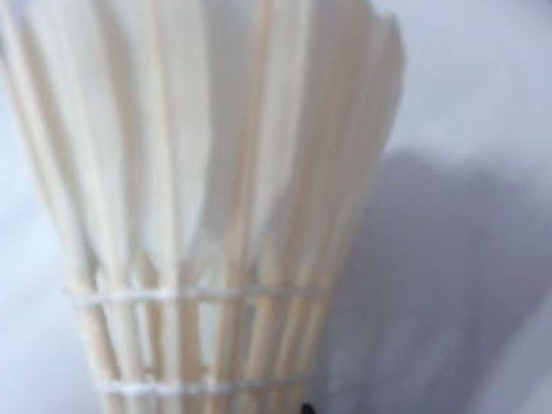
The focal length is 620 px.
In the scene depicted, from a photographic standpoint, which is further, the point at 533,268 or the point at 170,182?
the point at 533,268

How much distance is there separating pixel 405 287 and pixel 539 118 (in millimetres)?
49

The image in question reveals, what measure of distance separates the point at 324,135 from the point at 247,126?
0.40 inches

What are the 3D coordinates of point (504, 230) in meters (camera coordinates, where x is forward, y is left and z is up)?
(0.121, -0.044, -0.004)

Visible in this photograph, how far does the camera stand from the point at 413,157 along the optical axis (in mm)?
129

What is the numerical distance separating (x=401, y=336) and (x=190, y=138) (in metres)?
0.062

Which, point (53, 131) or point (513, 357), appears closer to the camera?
point (53, 131)

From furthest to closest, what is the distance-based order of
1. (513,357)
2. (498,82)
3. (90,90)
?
(498,82) > (513,357) > (90,90)

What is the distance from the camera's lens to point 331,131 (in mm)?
76

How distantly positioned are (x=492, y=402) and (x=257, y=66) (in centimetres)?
7.3

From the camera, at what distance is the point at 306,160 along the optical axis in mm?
74

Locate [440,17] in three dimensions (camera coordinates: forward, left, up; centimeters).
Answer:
(14.5, -3.9, 4.5)

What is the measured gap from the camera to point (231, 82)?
0.069 meters

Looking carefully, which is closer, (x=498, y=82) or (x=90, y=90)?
(x=90, y=90)

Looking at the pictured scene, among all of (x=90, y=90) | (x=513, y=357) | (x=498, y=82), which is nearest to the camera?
(x=90, y=90)

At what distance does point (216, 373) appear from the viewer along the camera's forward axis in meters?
0.075

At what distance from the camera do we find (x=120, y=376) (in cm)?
7.6

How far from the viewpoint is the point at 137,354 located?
7.4cm

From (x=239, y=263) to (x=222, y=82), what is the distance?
0.069 ft

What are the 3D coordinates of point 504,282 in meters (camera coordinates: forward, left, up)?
(0.116, -0.042, -0.014)

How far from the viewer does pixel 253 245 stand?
0.241ft

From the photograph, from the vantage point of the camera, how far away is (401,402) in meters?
0.108
